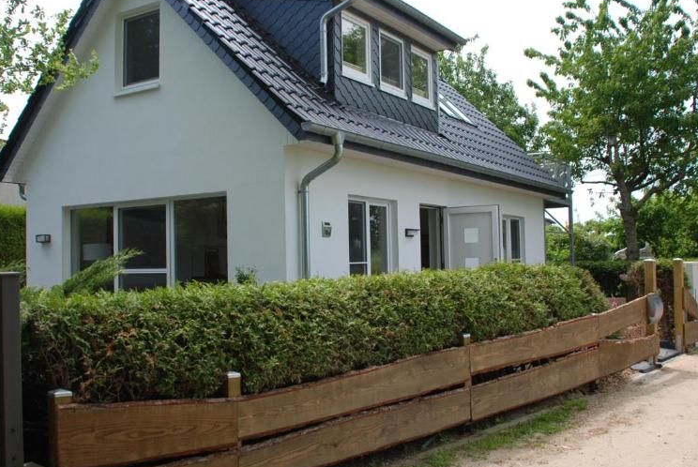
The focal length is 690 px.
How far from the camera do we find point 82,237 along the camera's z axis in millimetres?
11297

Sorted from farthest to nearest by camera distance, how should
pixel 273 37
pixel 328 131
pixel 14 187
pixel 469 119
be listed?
pixel 14 187, pixel 469 119, pixel 273 37, pixel 328 131

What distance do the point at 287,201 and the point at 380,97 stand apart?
3.42 metres

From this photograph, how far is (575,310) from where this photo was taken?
29.1ft

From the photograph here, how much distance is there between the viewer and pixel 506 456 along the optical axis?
6064mm

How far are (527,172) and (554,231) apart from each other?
16181 millimetres

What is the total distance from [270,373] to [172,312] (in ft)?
2.87

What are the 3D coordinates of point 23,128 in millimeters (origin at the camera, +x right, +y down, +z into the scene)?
(-5323, -1715, 11366)

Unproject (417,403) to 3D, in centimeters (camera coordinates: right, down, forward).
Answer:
(61, 151, 615)

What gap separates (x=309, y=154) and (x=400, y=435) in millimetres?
4234

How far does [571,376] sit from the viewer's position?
822 centimetres

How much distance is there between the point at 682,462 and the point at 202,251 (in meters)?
6.44

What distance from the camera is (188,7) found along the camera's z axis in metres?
9.36

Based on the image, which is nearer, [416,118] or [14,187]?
[416,118]

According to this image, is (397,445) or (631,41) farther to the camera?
(631,41)

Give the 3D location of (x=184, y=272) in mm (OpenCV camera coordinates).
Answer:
(-2334, 550, 9852)

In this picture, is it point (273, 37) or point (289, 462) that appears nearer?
point (289, 462)

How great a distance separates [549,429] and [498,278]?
5.78ft

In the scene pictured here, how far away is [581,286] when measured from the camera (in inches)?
369

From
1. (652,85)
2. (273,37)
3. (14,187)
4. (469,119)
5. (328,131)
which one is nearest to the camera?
(328,131)

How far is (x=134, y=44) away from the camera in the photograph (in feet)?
35.1

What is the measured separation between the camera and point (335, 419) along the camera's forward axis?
17.8 feet

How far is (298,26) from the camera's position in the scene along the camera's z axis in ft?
34.5
